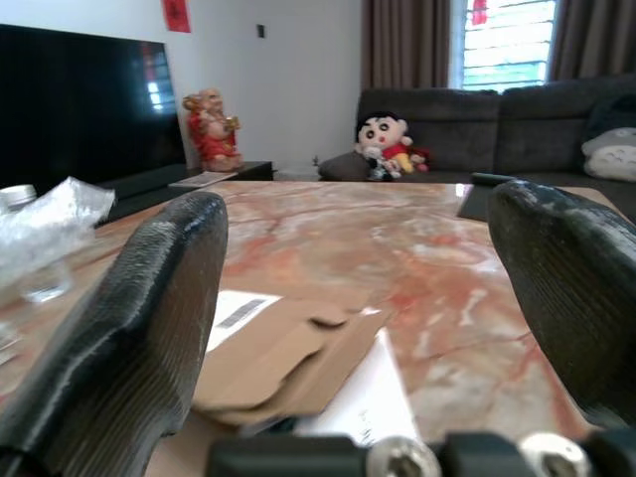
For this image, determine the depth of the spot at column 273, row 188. 37.4 inches
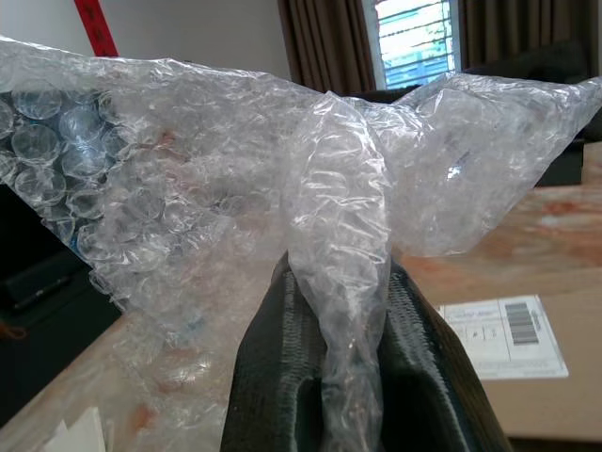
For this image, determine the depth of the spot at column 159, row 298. 4.9 inches
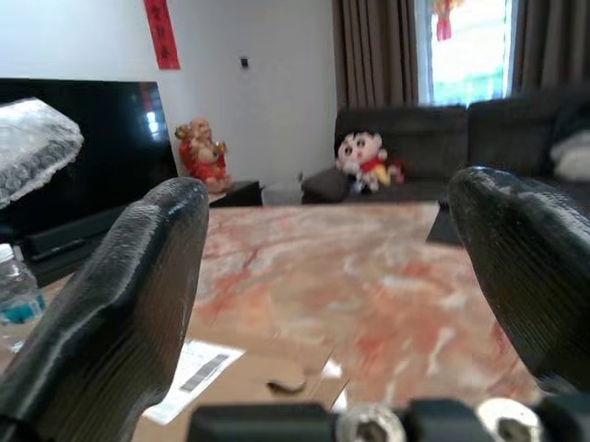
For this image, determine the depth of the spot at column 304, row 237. 28.3 inches
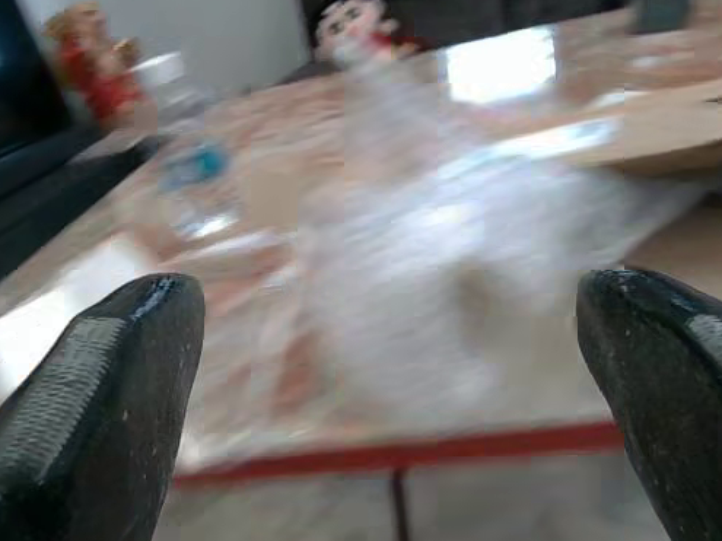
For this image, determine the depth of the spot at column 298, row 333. 11.8 inches
